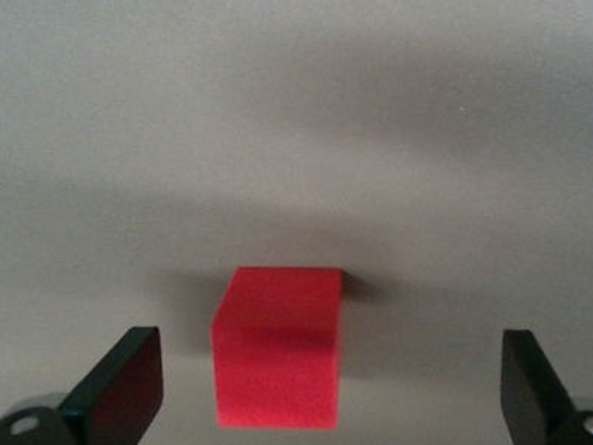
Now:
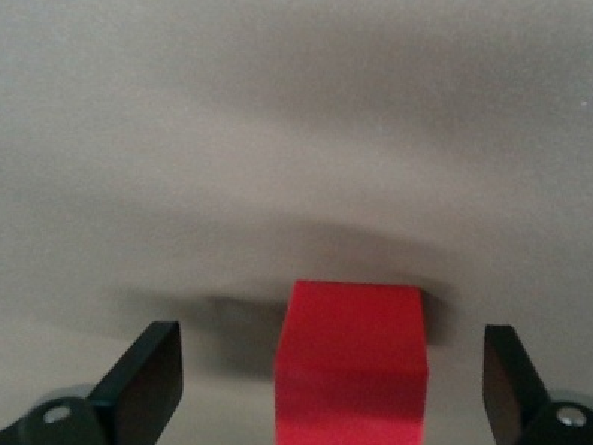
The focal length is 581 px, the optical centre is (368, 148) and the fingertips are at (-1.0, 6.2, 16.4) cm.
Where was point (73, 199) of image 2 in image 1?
[49, 202]
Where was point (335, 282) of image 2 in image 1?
[272, 262]
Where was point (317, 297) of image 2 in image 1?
[254, 272]
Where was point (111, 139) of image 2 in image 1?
[79, 152]
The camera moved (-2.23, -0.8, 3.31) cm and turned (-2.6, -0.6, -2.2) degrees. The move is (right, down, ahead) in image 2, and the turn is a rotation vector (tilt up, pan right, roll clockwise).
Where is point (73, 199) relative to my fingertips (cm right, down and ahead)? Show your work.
Match in image 1: (49, 202)
Lens distortion: small
With the camera's turn undone = (49, 202) rotated by (2.6, 0.6, 2.2) degrees = (56, 163)
Disparity in y = 163 - 199 = -36 px
Pixels from centre = 163 - 148 = 15 px
Depth = (focal length * move down - pixels from centre * move ahead) / disparity = (581 * (-0.8) - 15 * 3.31) / (-36) = (-464.8 - 49.65) / (-36) = -514.45 / (-36) = 14.3 cm
Right of the camera = (x - centre x) * depth / focal length = (73 - 368) * 14.3 / 581 = -7.3 cm
Down from the camera = (y - centre y) * depth / focal length = (199 - 148) * 14.3 / 581 = 1.3 cm
Offset = (right, down, depth) - fingertips = (-7.3, 1.3, 14.3) - (-1.0, 6.2, 16.4) = (-6.3, -4.9, -2.1) cm
Would the fingertips close on that exact spot? no
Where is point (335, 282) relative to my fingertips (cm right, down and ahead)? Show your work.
Match in image 1: (272, 262)
Lens distortion: small
With the camera's turn undone = (272, 262) rotated by (2.6, 0.6, 2.2) degrees = (275, 231)
Disparity in x = 275 - 335 = -60 px
Pixels from centre = 275 - 368 = -93 px
Depth = (focal length * move right - pixels from centre * move ahead) / disparity = (581 * (-2.23) - (-93) * 3.31) / (-60) = (-1295.63 - (-307.83)) / (-60) = -987.8 / (-60) = 16.5 cm
Right of the camera = (x - centre x) * depth / focal length = (335 - 368) * 16.5 / 581 = -0.9 cm
Down from the camera = (y - centre y) * depth / focal length = (282 - 148) * 16.5 / 581 = 3.8 cm
Offset = (right, down, depth) - fingertips = (-0.9, 3.8, 16.5) - (-1.0, 6.2, 16.4) = (0.1, -2.4, 0.1) cm
Would the fingertips close on that exact spot? no
